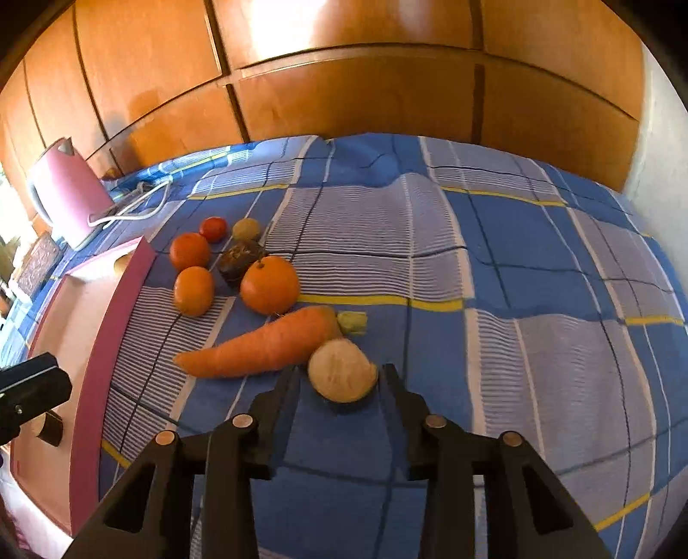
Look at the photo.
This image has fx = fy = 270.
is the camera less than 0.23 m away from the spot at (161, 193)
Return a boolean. False
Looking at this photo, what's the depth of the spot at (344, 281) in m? ~0.19 m.
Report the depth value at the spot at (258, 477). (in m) ~0.06 m.
